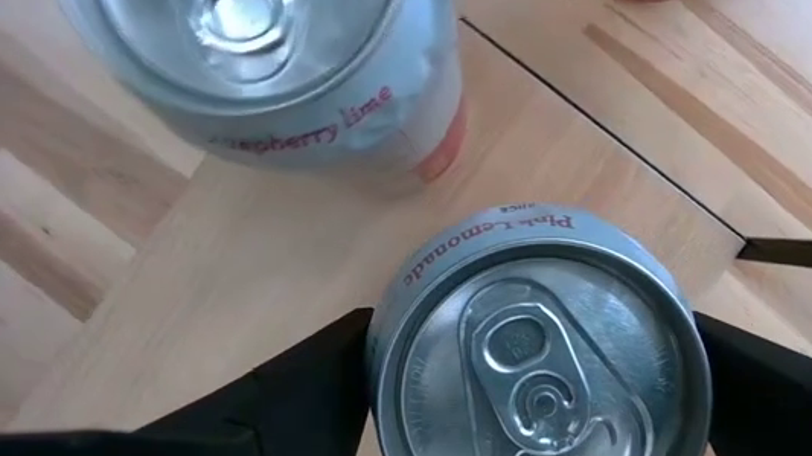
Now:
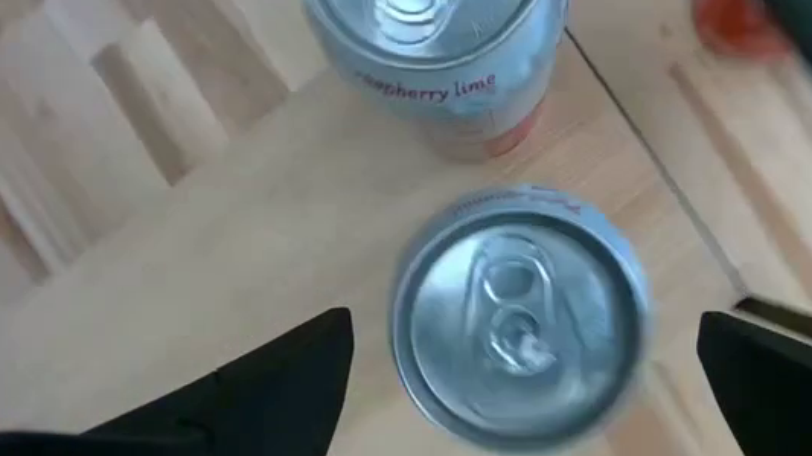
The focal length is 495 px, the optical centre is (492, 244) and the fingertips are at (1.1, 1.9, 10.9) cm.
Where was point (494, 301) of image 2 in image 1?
[503, 373]
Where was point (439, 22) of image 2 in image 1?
[293, 38]
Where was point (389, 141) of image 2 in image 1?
[304, 206]
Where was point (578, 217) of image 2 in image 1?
[571, 232]
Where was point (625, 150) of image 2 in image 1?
[570, 128]
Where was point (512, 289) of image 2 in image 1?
[521, 350]
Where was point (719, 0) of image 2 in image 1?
out of view
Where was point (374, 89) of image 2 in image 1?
[243, 151]
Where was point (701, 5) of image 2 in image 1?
out of view
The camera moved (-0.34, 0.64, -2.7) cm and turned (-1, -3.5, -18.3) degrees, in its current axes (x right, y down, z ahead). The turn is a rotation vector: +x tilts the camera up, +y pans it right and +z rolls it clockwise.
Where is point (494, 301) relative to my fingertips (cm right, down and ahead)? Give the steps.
In image 1: (503, 373)
Lens distortion: small
Corrected for the turn = (503, 373) rotated by (1, 3.5, 18.3) degrees = (493, 366)
Disparity in y = 366 - 301 = 65 px
Pixels from centre = 366 - 244 = 122 px
Depth = (focal length * move down - pixels from centre * move ahead) / disparity = (495 * 0.64 - 122 * (-2.7)) / 65 = (316.8 - (-329.4)) / 65 = 646.2 / 65 = 9.9 cm
Right of the camera = (x - centre x) * depth / focal length = (494 - 492) * 9.9 / 495 = 0.0 cm
Down from the camera = (y - centre y) * depth / focal length = (301 - 244) * 9.9 / 495 = 1.1 cm
Offset = (right, down, depth) - fingertips = (0.0, 1.1, 9.9) - (1.1, 1.9, 10.9) = (-1.1, -0.8, -1.0) cm
Would the fingertips close on that exact spot? maybe
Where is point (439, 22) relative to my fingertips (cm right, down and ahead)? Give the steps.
In image 1: (293, 38)
Lens distortion: small
Corrected for the turn = (293, 38) rotated by (1, 3.5, 18.3) degrees = (400, -15)
Disparity in x = 400 - 439 = -39 px
Pixels from centre = 400 - 492 = -92 px
Depth = (focal length * move right - pixels from centre * move ahead) / disparity = (495 * (-0.34) - (-92) * (-2.7)) / (-39) = (-168.3 - 248.4) / (-39) = -416.7 / (-39) = 10.7 cm
Right of the camera = (x - centre x) * depth / focal length = (439 - 492) * 10.7 / 495 = -1.1 cm
Down from the camera = (y - centre y) * depth / focal length = (22 - 244) * 10.7 / 495 = -4.8 cm
Offset = (right, down, depth) - fingertips = (-1.1, -4.8, 10.7) - (1.1, 1.9, 10.9) = (-2.2, -6.7, -0.2) cm
Would the fingertips close on that exact spot? no
